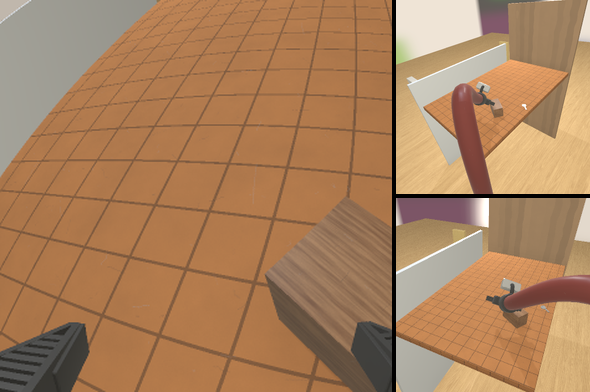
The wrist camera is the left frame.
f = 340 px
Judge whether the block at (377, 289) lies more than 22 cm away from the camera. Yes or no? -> no
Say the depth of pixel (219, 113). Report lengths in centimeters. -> 31.9 cm
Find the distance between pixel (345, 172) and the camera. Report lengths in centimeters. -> 23.0 cm
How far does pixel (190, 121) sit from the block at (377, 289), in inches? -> 9.8 in
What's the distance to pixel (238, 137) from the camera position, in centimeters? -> 28.8 cm
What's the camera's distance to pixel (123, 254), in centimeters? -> 24.7 cm
